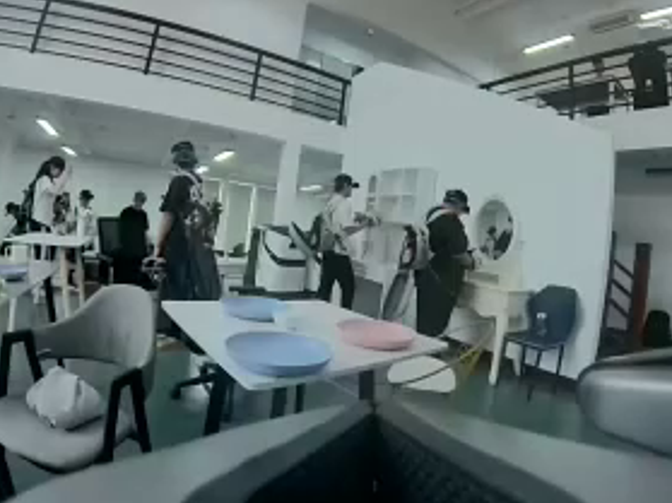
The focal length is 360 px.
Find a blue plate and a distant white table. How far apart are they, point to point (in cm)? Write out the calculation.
Blue plate: pixel (280, 354), depth: about 83.8 cm
Distant white table: pixel (225, 321), depth: about 105.3 cm
Offset across the image: about 22.3 cm
Depth offset = 105.3 - 83.8 = 21.5 cm
Straight-line distance = sqrt(offset across the image^2 + depth offset^2) = sqrt(22.3^2 + 21.5^2) = 31.0 cm
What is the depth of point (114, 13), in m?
3.793
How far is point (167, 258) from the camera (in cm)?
240.3
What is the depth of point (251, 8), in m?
4.889
